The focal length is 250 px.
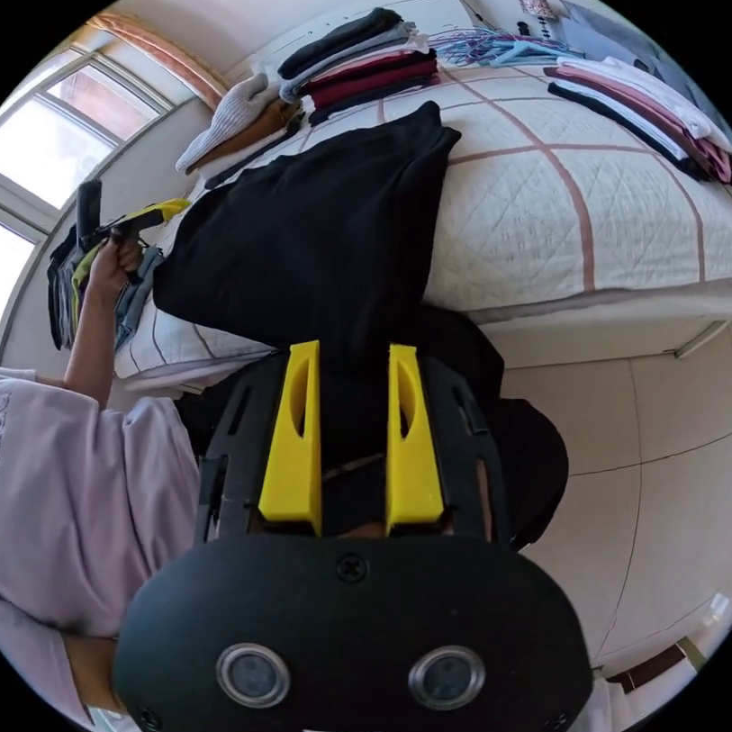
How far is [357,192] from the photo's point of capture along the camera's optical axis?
24.7cm

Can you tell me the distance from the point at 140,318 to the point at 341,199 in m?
0.65

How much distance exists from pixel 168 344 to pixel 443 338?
0.53 m

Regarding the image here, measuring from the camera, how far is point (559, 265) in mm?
193

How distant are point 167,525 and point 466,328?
0.37m

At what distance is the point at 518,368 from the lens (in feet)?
2.14

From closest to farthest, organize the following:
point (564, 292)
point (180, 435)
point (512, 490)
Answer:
1. point (512, 490)
2. point (564, 292)
3. point (180, 435)

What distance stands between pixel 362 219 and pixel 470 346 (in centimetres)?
16.8

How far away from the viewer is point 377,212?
0.23m

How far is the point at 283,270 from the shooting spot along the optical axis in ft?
0.91

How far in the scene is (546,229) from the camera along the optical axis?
0.597ft

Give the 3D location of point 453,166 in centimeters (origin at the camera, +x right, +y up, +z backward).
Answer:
(9.7, 22.0, -21.8)

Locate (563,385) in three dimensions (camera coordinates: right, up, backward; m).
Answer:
(0.561, -0.048, -0.586)

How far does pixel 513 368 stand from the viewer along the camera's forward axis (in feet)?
2.15

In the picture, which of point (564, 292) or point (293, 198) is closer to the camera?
point (564, 292)

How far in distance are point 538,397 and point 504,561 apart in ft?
2.38

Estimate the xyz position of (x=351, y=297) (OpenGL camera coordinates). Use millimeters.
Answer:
(-14, 66, -236)

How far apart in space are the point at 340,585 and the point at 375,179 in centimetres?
32.6

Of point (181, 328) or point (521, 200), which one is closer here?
point (521, 200)

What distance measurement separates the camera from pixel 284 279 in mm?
275

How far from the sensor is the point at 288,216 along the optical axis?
0.29 metres

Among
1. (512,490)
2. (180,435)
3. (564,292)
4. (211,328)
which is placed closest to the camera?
(512,490)

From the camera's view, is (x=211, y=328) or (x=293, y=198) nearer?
(x=293, y=198)
